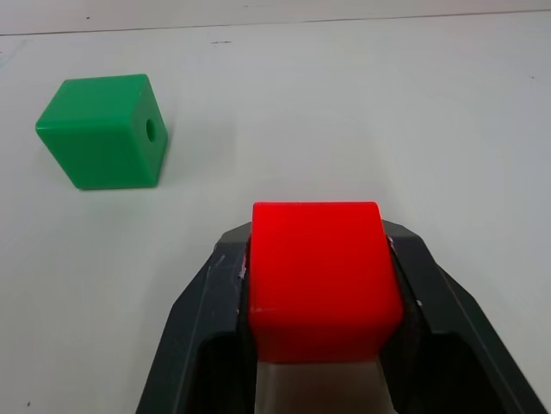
> Which is nearest the camera out of pixel x=349, y=131 and the red block at x=321, y=276?
The red block at x=321, y=276.
> Give the pixel coordinates of a green block.
x=103, y=132
